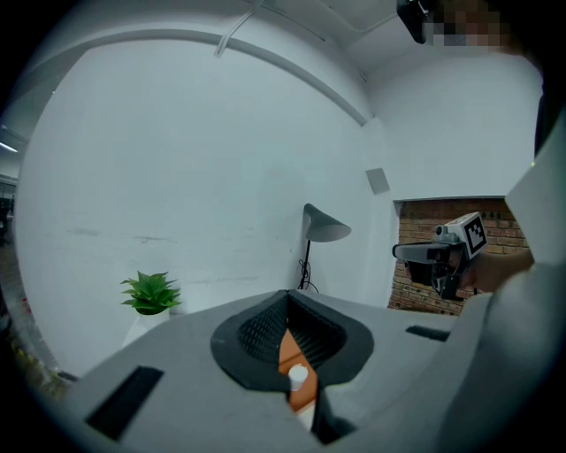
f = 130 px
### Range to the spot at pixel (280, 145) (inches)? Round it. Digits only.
23

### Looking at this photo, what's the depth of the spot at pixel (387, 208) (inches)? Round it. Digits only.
37

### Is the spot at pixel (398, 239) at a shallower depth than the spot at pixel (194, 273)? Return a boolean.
False

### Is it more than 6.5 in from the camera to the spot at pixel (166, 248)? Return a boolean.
True

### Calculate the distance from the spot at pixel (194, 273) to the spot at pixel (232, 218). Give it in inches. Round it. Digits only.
10

